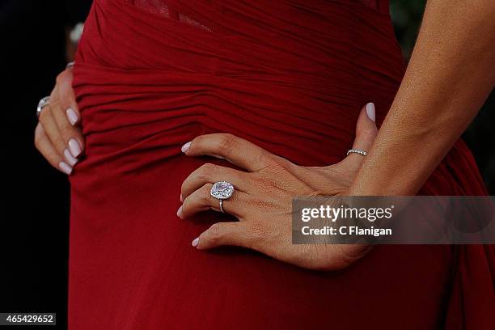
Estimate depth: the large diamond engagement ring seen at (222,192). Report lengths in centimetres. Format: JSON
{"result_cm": 85.4}

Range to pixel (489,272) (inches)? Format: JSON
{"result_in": 35.6}

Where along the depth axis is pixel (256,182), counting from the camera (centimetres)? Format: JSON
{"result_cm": 86.4}

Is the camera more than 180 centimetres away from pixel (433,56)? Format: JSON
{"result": false}

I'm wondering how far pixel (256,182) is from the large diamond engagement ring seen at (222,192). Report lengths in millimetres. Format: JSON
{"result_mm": 30}

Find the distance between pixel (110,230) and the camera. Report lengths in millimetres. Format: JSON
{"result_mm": 933}

